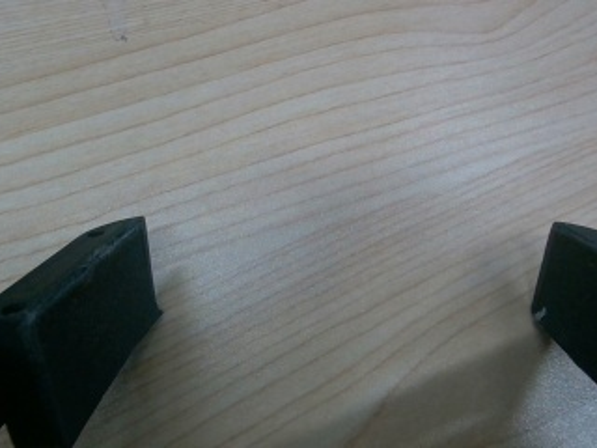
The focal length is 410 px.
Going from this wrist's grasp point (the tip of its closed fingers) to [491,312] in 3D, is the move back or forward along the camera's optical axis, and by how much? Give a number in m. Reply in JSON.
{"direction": "back", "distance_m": 0.018}

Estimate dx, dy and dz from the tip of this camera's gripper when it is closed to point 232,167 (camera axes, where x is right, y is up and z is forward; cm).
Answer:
(-3.0, 2.3, 0.0)

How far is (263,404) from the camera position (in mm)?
88

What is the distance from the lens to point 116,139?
0.12 meters

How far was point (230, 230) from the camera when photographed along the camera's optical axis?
10.5 centimetres

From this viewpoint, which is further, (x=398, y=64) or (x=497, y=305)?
(x=398, y=64)

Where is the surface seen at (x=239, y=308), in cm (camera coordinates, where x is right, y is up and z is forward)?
(-1.4, -2.0, 9.6)

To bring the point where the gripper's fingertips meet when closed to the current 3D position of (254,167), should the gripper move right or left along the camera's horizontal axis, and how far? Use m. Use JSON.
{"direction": "left", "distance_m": 0.024}

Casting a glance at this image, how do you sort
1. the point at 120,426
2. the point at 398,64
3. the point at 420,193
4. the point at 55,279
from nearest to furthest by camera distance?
the point at 55,279
the point at 120,426
the point at 420,193
the point at 398,64

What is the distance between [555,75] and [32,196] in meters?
0.16

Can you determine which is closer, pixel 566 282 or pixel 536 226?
pixel 566 282

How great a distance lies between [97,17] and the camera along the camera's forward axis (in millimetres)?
140

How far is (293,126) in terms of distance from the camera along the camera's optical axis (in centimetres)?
11.9

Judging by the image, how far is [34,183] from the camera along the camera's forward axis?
0.11 metres

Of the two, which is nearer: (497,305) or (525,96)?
(497,305)

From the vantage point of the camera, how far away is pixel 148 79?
0.418 ft

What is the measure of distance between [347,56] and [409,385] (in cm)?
9.9

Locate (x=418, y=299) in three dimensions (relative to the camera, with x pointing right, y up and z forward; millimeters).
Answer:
(29, -18, 97)

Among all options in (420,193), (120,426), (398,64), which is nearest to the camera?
(120,426)

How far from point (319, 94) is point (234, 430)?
94 millimetres

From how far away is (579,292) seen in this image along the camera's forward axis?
0.07m

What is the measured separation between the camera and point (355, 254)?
102 millimetres

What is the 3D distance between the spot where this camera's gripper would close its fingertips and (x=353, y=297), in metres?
0.02

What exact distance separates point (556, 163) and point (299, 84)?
7.8 cm

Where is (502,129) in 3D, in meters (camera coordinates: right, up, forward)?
(0.060, 0.028, 0.118)

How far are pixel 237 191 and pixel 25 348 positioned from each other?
0.06 meters

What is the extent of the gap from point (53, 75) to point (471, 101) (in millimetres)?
131
